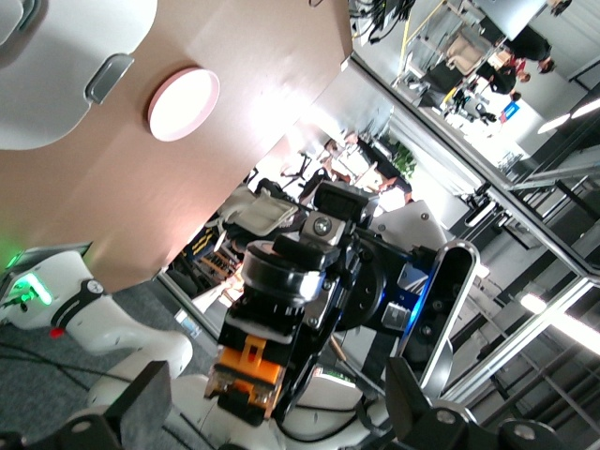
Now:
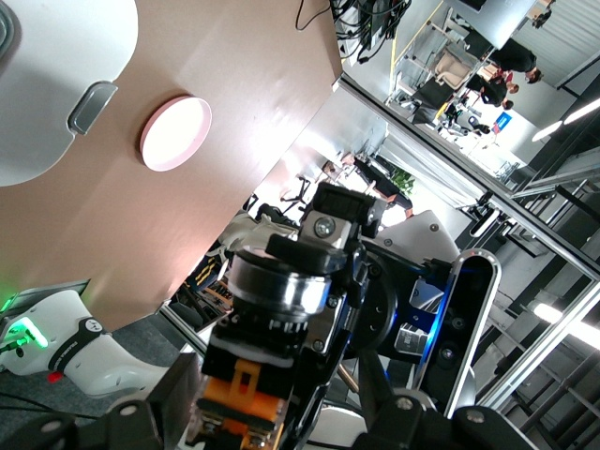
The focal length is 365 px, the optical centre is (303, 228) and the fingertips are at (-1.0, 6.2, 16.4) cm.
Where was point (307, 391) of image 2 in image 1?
[302, 359]
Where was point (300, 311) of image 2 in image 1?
[299, 298]
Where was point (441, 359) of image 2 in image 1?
[420, 335]
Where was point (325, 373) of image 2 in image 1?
[318, 345]
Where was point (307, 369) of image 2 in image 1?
[302, 341]
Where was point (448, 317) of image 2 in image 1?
[430, 299]
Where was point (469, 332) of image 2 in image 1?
[446, 313]
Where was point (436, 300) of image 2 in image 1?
[421, 283]
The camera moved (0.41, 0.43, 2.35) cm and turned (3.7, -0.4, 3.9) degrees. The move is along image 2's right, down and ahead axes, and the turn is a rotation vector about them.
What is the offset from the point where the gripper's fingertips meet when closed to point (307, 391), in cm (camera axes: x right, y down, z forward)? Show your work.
In image 1: (302, 359)
Lens distortion: small, but the parallax is too slight for a reliable depth
Estimated depth ~ 17.5 cm
Right of the camera = (x - centre x) * depth / focal length = (307 - 303) * 17.5 / 365 = 0.2 cm
Down from the camera = (y - centre y) * depth / focal length = (391 - 228) * 17.5 / 365 = 7.8 cm
From the fingertips = (right, down, depth) - fingertips = (0.2, 7.8, 17.5) - (-1.0, 6.2, 16.4) = (1.2, 1.6, 1.1) cm
Would closing now pinch that exact spot? maybe
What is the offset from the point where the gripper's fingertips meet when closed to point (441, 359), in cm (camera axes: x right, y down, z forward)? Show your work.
In image 1: (420, 335)
Lens distortion: small
Without the rotation = (420, 335) rotated by (-3.7, 0.4, -3.9) degrees = (433, 353)
Parallax in x = 433 - 441 = -8 px, too small to triangulate
Estimated depth ~ 21.6 cm
Right of the camera = (x - centre x) * depth / focal length = (441 - 303) * 21.6 / 365 = 8.2 cm
Down from the camera = (y - centre y) * depth / focal length = (359 - 228) * 21.6 / 365 = 7.8 cm
From the fingertips = (right, down, depth) - fingertips = (8.2, 7.8, 21.6) - (-1.0, 6.2, 16.4) = (9.2, 1.6, 5.2) cm
Would closing now pinch that exact spot? no
